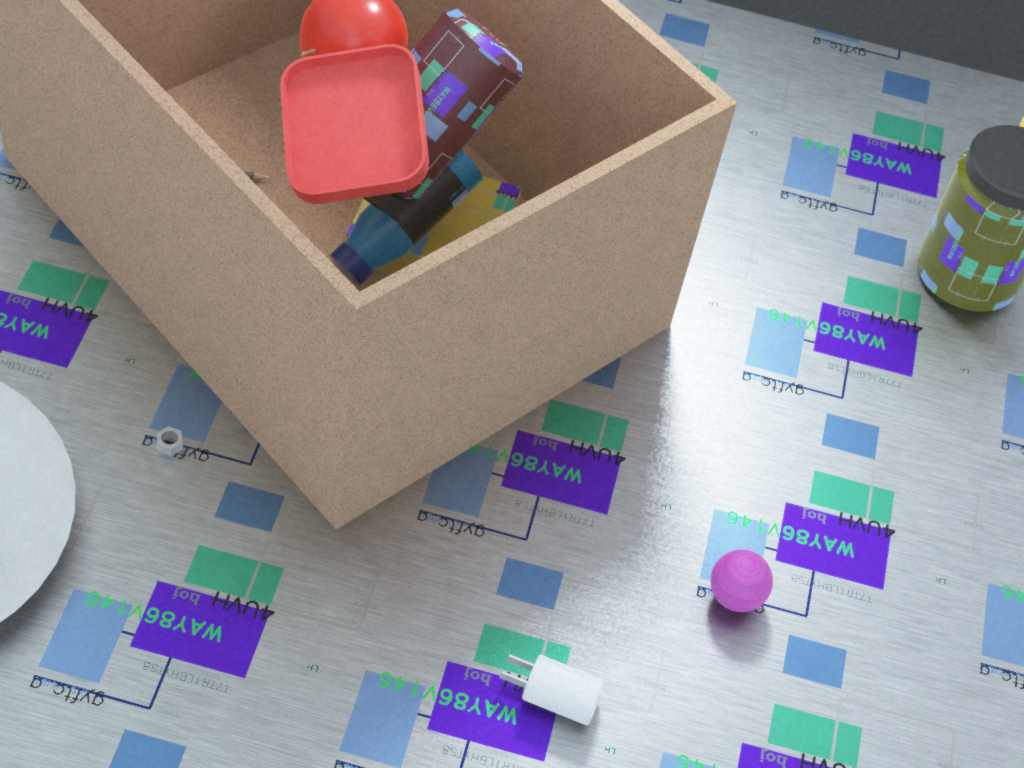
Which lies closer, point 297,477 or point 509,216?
point 509,216

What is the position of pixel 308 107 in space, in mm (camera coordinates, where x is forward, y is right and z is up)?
(1213, -131, 178)

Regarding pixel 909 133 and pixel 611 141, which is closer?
pixel 611 141

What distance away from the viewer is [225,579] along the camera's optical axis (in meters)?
1.180

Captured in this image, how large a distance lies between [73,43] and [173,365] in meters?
0.228

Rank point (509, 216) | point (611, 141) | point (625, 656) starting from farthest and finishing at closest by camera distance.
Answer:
point (611, 141) → point (625, 656) → point (509, 216)

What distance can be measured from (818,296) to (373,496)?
0.385 meters

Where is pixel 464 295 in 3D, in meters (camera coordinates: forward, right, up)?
(1.115, -0.028, 0.052)

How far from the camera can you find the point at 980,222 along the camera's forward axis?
4.363ft

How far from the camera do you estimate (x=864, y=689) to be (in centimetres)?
118.9

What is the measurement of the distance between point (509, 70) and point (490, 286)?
0.168 metres

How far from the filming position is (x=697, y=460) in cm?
128.4

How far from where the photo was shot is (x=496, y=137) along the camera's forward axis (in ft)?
4.599

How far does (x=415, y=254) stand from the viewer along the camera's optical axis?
1.322m

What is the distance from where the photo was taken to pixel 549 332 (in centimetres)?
122.7

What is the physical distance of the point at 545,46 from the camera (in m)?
1.300

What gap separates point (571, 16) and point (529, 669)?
43.4 centimetres
